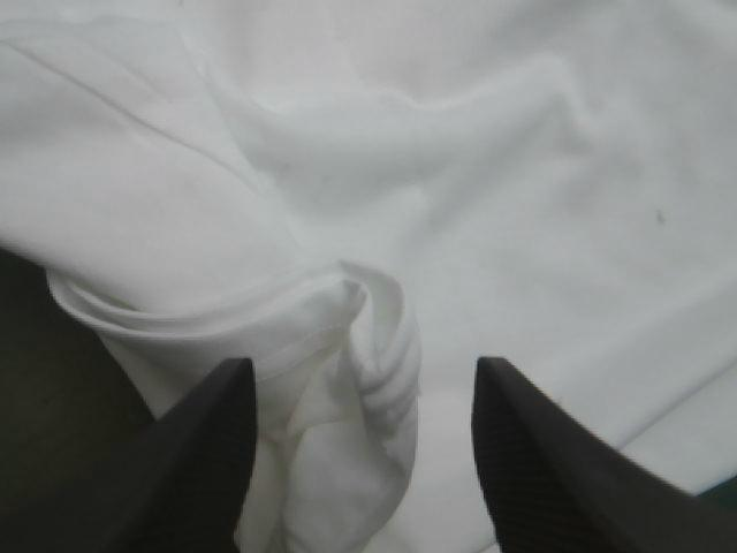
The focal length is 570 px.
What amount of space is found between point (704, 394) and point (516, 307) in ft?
0.276

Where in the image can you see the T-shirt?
(369,347)

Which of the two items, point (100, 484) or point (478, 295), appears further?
point (478, 295)

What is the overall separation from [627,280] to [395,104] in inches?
4.15

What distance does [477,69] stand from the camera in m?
0.194

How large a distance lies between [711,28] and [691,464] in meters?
0.162

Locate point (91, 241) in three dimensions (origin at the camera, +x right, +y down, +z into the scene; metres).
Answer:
(-0.070, -0.002, 0.147)

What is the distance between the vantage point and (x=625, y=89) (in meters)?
0.203

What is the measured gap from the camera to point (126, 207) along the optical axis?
154 millimetres

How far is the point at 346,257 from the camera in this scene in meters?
0.181

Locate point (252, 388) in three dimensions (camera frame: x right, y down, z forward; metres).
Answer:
(-0.022, 0.028, 0.113)

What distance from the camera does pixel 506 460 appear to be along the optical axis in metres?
0.098

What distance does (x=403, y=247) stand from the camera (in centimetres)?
19.3

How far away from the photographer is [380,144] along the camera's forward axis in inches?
7.45

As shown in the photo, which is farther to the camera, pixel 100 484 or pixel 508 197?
pixel 508 197

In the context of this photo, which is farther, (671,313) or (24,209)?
(671,313)

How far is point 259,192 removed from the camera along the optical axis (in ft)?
0.573

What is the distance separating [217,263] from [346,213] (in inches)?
1.93
